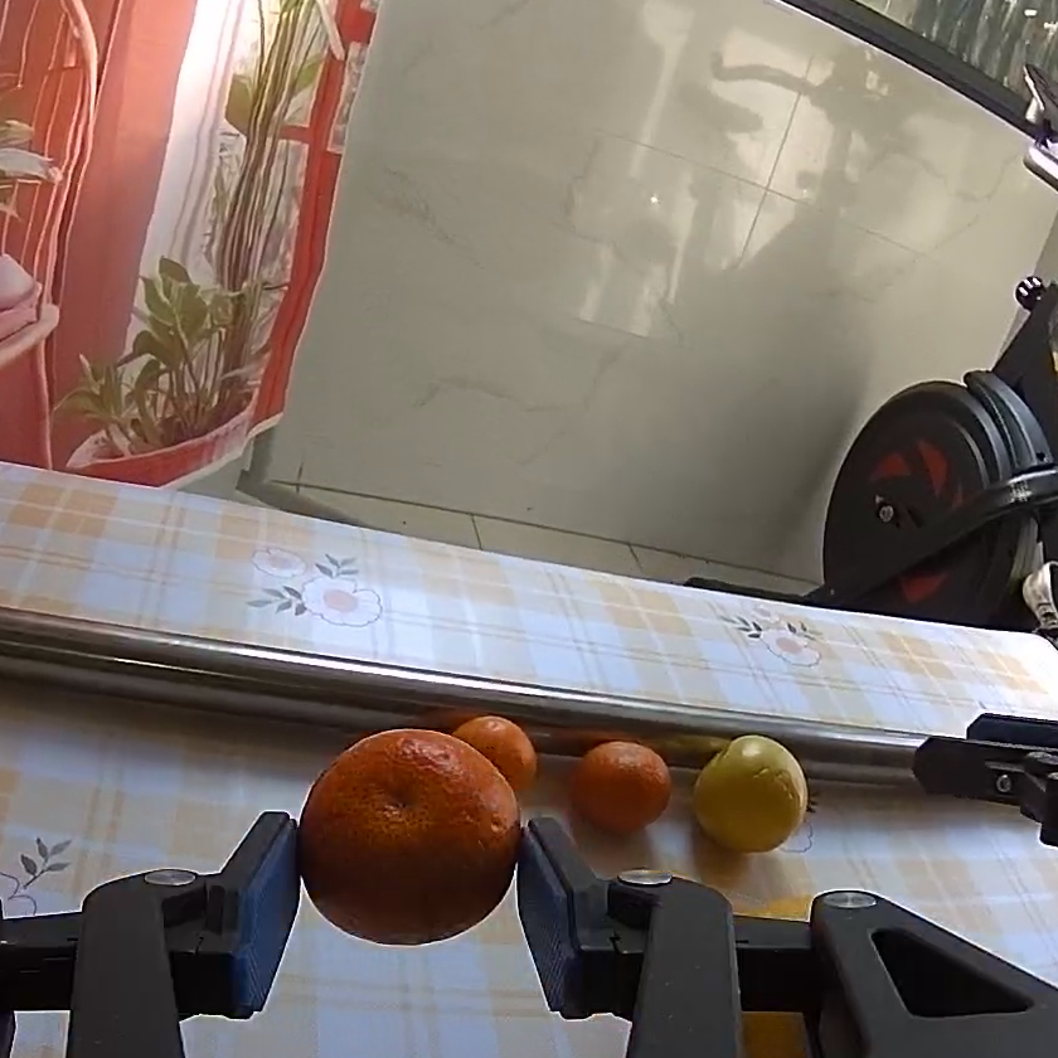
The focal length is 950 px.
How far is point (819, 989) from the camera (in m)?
0.082
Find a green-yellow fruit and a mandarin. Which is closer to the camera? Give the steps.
Green-yellow fruit: pixel (752, 787), depth ≈ 34.7 cm
Mandarin: pixel (409, 828), depth ≈ 12.6 cm
Comparison: 12.6 < 34.7
Closer to the camera: mandarin
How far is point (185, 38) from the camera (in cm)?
72.2
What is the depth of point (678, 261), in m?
1.363
